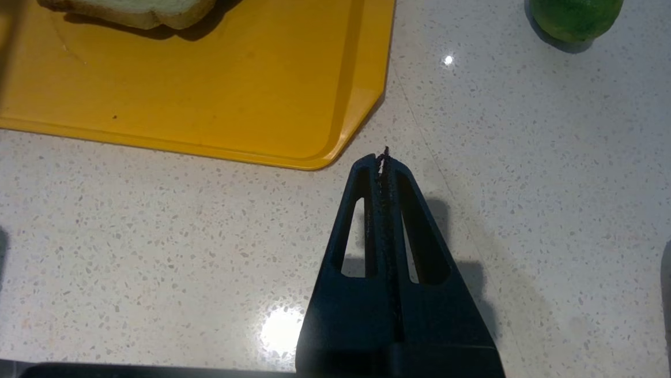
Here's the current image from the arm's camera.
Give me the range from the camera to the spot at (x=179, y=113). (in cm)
30.3 cm

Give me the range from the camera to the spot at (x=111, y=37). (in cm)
32.1 cm

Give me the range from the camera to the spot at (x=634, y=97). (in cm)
30.7 cm

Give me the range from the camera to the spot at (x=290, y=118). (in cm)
30.1 cm

